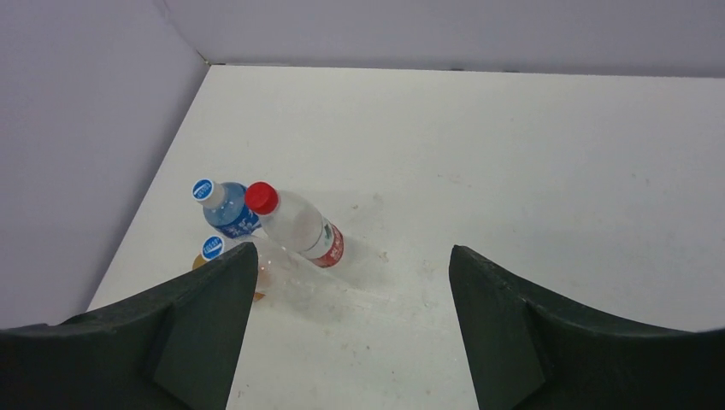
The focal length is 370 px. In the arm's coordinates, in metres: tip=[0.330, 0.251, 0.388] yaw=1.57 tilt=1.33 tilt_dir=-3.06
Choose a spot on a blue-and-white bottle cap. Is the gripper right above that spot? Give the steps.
Blue-and-white bottle cap: at (215, 243)
Spot straight below the gripper: (447, 338)
Gap right in the image: about -0.209 m
Gap up in the image: about 0.082 m
Image right, in the arm's axes = (cos(yaw), sin(yaw)) = (cos(1.57), sin(1.57)) = (0.001, 1.000)
Image up, in the arm's axes = (-sin(yaw), cos(yaw)) = (-1.000, 0.001)
Move = gap right * image right + gap up * image up = -0.209 * (0.001, 1.000) + 0.082 * (-1.000, 0.001) = (-0.082, -0.209) m
Goal = tip + move = (0.330, 0.251) + (-0.082, -0.209) = (0.248, 0.042) m
Length of the move = sqrt((-0.082)^2 + (-0.209)^2) = 0.225 m
Lined up (within 0.02 m)? 0.225 >= 0.02, so no
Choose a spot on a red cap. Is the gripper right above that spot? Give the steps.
Red cap: at (260, 196)
Spot straight below the gripper: (447, 338)
Gap right in the image: about -0.151 m
Gap up in the image: about 0.121 m
Image right, in the arm's axes = (cos(yaw), sin(yaw)) = (cos(1.57), sin(1.57)) = (0.001, 1.000)
Image up, in the arm's axes = (-sin(yaw), cos(yaw)) = (-1.000, 0.001)
Move = gap right * image right + gap up * image up = -0.151 * (0.001, 1.000) + 0.121 * (-1.000, 0.001) = (-0.121, -0.151) m
Goal = tip + move = (0.330, 0.251) + (-0.121, -0.151) = (0.209, 0.100) m
Length of the move = sqrt((-0.121)^2 + (-0.151)^2) = 0.193 m
Lined up (within 0.02 m)? 0.193 >= 0.02, so no
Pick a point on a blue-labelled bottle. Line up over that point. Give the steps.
Blue-labelled bottle: at (230, 217)
Spot straight below the gripper: (447, 338)
Gap right in the image: about -0.230 m
Gap up in the image: about 0.133 m
Image right, in the arm's axes = (cos(yaw), sin(yaw)) = (cos(1.57), sin(1.57)) = (0.001, 1.000)
Image up, in the arm's axes = (-sin(yaw), cos(yaw)) = (-1.000, 0.001)
Move = gap right * image right + gap up * image up = -0.230 * (0.001, 1.000) + 0.133 * (-1.000, 0.001) = (-0.133, -0.230) m
Goal = tip + move = (0.330, 0.251) + (-0.133, -0.230) = (0.197, 0.021) m
Length of the move = sqrt((-0.133)^2 + (-0.230)^2) = 0.266 m
Lined up before moving (within 0.02 m)? 0.266 >= 0.02, so no
